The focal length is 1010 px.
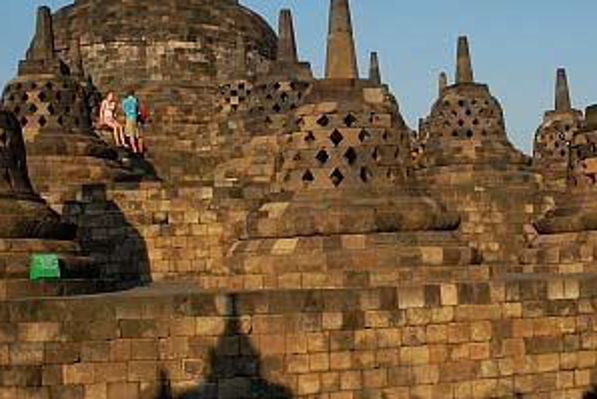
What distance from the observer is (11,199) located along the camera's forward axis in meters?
11.8

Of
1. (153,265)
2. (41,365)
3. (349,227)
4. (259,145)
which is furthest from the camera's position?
(259,145)

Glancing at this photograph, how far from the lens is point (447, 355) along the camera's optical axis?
10813 mm

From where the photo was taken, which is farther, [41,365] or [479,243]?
[479,243]

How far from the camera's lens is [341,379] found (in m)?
10.4

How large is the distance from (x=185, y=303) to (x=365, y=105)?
4.16 meters

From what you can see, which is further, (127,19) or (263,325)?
(127,19)

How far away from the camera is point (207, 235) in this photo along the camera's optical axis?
61.6ft

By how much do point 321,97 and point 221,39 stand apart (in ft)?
58.8

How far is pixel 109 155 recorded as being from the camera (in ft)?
70.2

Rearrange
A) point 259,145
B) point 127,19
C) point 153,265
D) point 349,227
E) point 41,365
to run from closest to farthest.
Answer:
point 41,365, point 349,227, point 153,265, point 259,145, point 127,19

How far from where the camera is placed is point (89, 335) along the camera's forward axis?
9.86 meters

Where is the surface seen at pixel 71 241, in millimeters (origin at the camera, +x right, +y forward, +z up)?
(-2707, 12245, -502)

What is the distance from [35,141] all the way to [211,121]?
710 centimetres

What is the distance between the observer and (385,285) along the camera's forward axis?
10.9m

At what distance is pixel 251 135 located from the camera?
2360 centimetres

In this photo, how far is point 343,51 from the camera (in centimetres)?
1331

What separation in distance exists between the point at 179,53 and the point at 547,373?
2042 centimetres

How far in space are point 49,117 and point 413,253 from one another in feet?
37.6

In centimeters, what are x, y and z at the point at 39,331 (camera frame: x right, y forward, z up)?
(-247, 980, -126)

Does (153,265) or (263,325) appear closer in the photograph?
(263,325)

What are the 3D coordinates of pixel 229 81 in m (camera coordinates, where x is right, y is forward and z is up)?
(-1.80, 26.57, 3.10)

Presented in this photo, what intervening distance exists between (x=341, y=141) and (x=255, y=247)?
1734 millimetres
